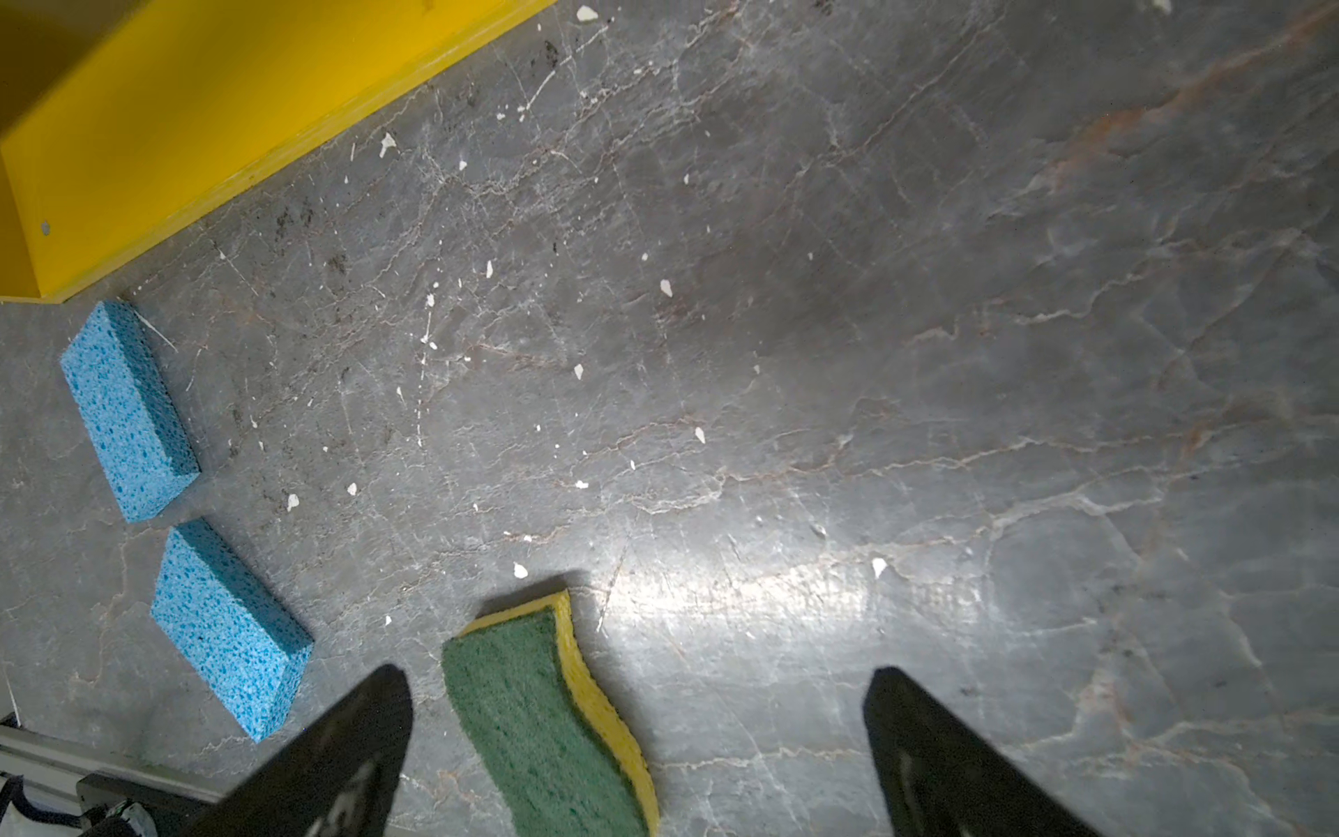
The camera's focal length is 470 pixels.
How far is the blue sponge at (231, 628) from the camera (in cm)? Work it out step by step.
True size ≈ 12.6 cm
Opposite edges: (166, 548), (292, 701)
Size in the image = √((292 - 166)² + (701 - 548)²) = 198 px
Distance from the camera = focal length × true size / size in the image = 470 × 12.6 / 198 = 29.9 cm
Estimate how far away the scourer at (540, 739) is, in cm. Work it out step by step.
True size ≈ 6.6 cm
Opposite edges: (485, 765), (612, 706)
Size in the image = √((612 - 485)² + (765 - 706)²) = 140 px
Distance from the camera = focal length × true size / size in the image = 470 × 6.6 / 140 = 22.2 cm
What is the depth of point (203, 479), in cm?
31.0
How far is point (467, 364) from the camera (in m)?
0.224
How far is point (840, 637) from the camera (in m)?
0.180
